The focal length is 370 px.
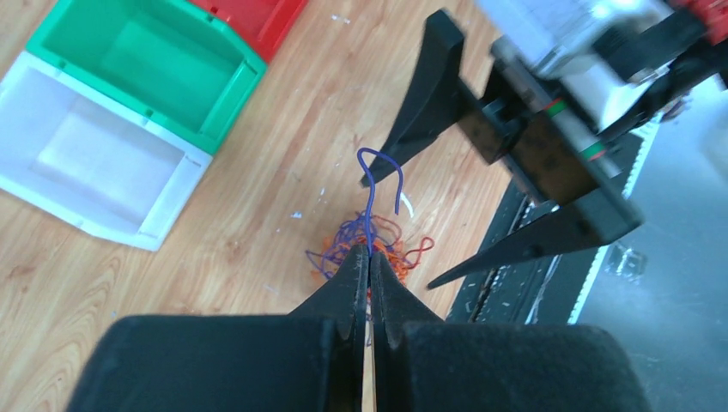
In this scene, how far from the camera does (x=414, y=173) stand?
0.474 meters

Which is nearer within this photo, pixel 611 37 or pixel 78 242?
pixel 611 37

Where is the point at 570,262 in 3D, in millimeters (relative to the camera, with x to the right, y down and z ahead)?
(268, 70, 494)

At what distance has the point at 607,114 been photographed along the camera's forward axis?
5.72 inches

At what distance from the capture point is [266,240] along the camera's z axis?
44.4 centimetres

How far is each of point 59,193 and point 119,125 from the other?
0.097m

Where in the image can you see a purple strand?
(371, 197)

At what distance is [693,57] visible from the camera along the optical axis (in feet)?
0.523

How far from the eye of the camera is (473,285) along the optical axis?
495 mm

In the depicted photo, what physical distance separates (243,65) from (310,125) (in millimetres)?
100

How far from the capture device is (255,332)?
34mm

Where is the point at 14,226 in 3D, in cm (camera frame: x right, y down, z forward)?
(-39.3, 1.8, 40.4)

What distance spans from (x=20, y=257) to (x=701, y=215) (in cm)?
87.6

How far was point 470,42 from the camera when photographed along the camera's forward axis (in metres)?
0.493

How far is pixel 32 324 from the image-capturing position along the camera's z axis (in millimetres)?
403

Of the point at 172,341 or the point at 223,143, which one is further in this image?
the point at 223,143

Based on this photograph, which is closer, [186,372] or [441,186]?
[186,372]

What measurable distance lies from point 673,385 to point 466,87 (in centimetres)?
56.5
